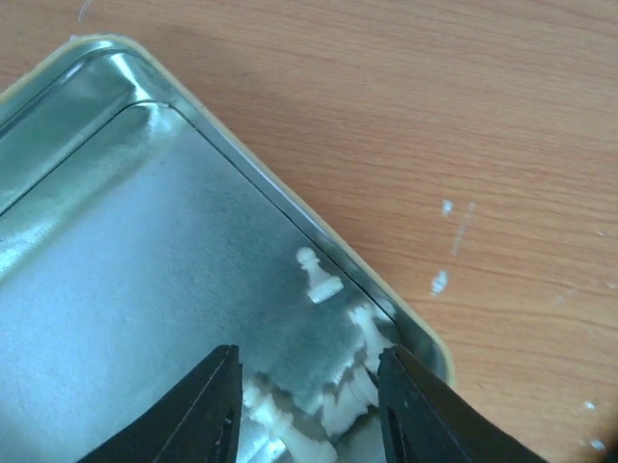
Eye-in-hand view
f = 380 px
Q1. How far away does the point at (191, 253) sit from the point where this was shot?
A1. Around 17.9 centimeters

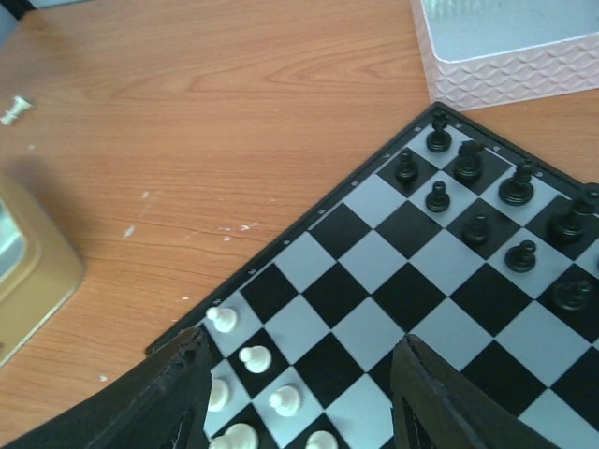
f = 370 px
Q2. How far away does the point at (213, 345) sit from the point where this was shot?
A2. Around 23.9 centimeters

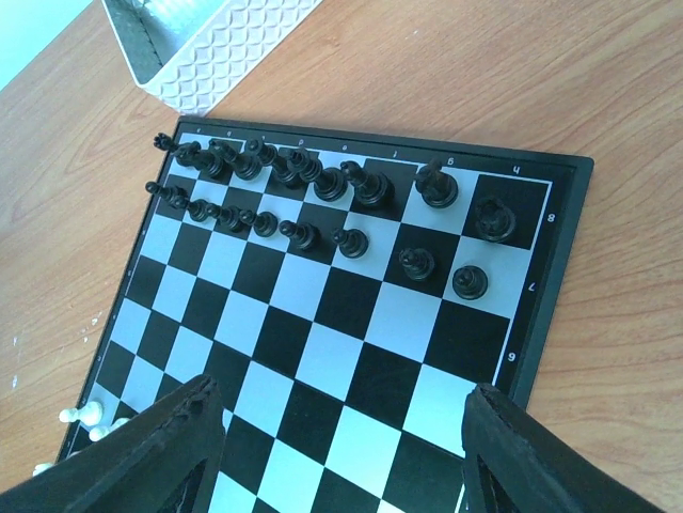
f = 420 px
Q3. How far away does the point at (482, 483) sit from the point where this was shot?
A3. Around 8.1 centimeters

